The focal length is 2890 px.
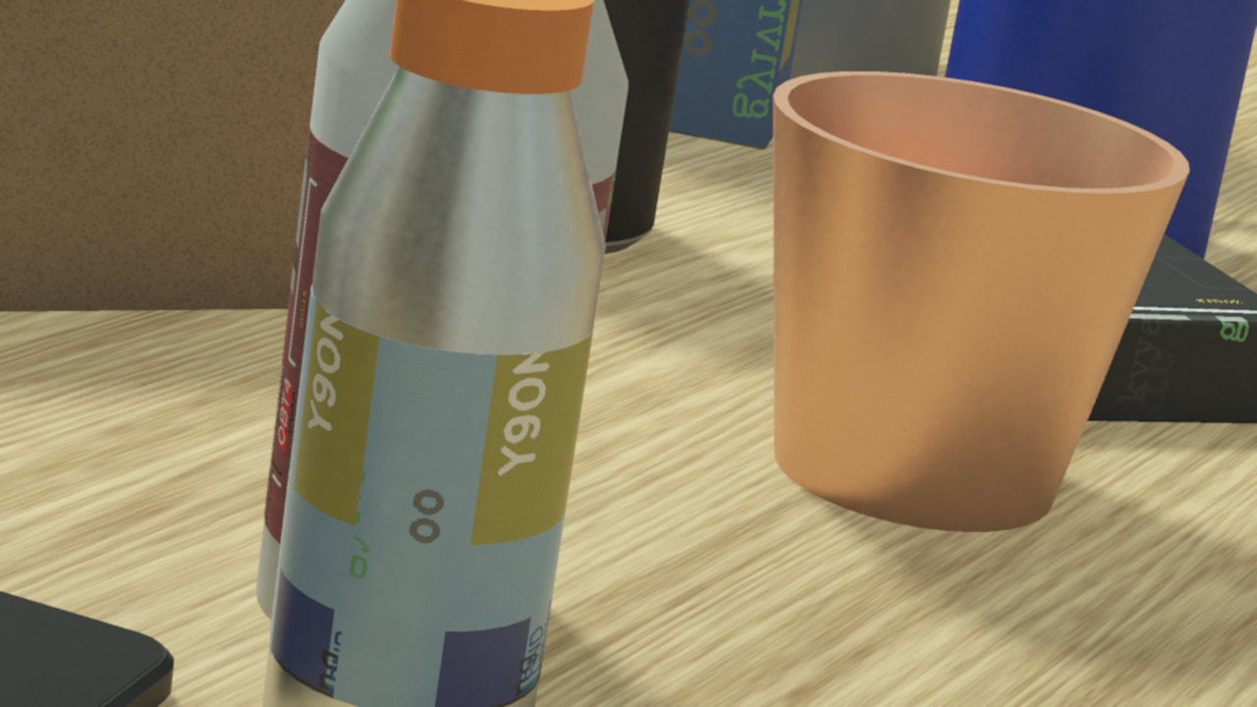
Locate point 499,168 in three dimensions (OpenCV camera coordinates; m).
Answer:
(-0.019, -0.028, 0.434)

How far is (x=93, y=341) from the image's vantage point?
640 millimetres

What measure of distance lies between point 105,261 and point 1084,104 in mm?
285

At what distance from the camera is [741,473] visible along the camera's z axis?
24.50 inches

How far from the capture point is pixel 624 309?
71.8 cm

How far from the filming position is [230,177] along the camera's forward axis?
0.661 metres

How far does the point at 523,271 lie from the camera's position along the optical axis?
0.436 metres

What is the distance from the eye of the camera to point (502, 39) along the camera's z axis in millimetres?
430

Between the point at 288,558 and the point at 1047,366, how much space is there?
0.638 feet

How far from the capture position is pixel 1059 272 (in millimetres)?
582

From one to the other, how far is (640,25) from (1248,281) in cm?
20.9

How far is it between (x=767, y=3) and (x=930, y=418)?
302 mm

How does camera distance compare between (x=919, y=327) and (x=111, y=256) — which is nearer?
(x=919, y=327)

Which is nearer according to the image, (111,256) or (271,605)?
(271,605)

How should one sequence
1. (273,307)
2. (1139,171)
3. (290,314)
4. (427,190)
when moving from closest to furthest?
(427,190) < (290,314) < (1139,171) < (273,307)

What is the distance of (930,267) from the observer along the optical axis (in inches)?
22.86

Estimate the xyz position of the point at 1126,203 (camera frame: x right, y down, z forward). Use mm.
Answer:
(100, -30, 580)
